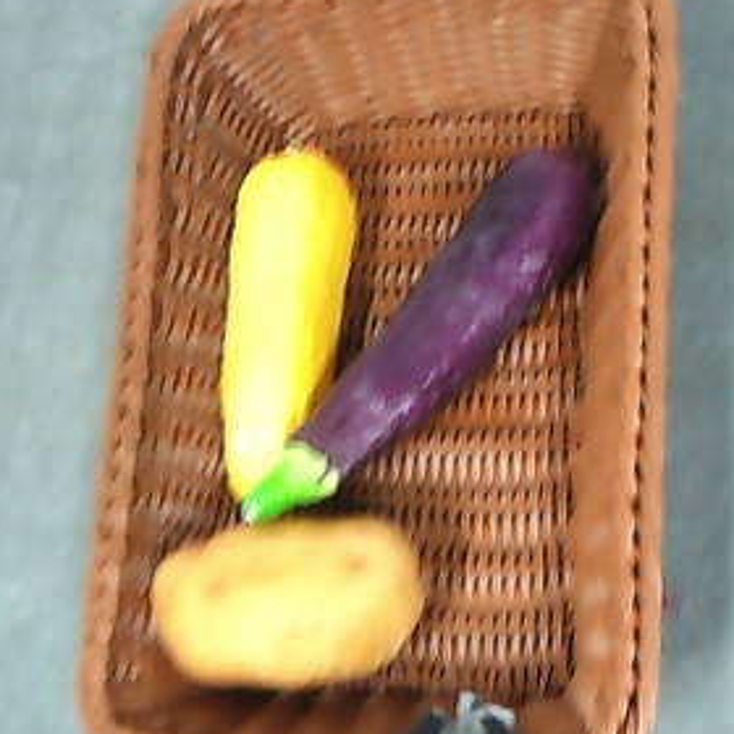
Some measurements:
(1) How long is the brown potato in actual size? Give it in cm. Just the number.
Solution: 9.1
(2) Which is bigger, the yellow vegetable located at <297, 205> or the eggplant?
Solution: eggplant
